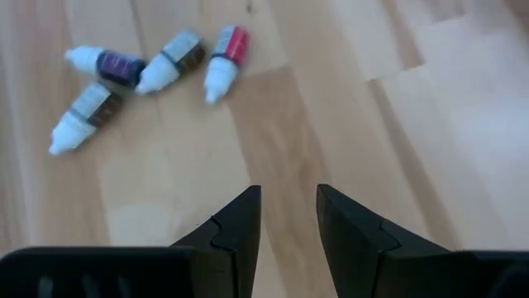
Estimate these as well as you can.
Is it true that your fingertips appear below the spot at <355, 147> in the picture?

yes

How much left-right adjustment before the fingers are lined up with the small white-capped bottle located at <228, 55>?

33 millimeters to the left

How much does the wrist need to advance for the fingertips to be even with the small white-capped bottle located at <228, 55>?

approximately 70 millimeters

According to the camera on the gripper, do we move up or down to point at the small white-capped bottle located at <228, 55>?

up

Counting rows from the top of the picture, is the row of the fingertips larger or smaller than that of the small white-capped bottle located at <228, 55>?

larger

